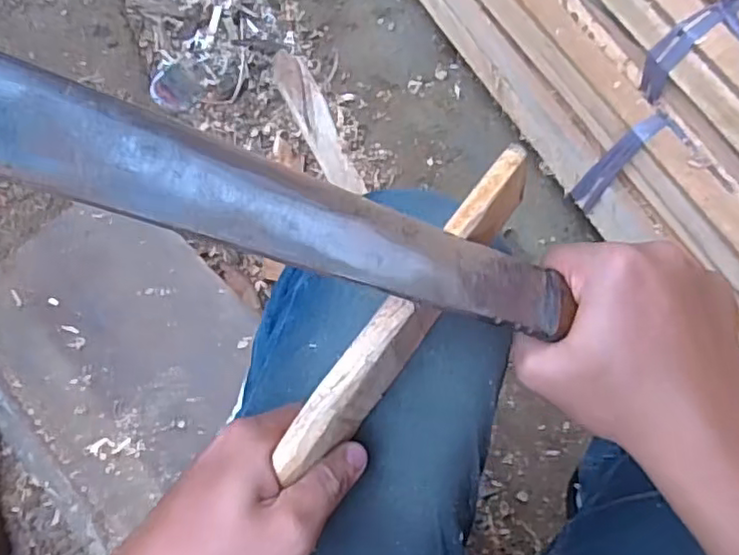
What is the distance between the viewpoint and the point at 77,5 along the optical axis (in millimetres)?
1079

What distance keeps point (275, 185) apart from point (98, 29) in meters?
1.007

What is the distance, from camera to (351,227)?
0.843 feet

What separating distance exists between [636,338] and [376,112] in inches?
33.22

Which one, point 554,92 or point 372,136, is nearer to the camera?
point 554,92

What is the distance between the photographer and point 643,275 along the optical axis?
27.2 cm

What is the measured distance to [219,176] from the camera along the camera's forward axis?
236mm

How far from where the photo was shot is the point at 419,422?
334 mm

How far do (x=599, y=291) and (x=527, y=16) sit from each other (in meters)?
0.646

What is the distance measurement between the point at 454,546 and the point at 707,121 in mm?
543

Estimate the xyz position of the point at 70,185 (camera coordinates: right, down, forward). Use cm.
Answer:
(-9.8, -3.0, 20.6)

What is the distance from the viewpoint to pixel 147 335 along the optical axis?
79.1 cm

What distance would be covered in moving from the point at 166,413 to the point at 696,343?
0.629 metres

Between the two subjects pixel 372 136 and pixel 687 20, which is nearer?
pixel 687 20

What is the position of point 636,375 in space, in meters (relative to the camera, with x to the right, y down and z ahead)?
(0.108, 0.040, 0.271)

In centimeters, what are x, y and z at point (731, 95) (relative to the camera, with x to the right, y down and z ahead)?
(36.1, -18.2, 66.0)

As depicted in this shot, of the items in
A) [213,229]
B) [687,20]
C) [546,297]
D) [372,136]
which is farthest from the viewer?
[372,136]

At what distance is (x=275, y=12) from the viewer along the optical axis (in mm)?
1152

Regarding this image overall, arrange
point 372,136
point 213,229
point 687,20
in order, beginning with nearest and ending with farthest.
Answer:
point 213,229
point 687,20
point 372,136

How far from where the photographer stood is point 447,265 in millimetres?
272

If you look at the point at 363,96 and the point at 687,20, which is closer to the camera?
the point at 687,20

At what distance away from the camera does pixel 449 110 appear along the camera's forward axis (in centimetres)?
100.9

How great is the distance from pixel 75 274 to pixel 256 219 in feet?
2.167
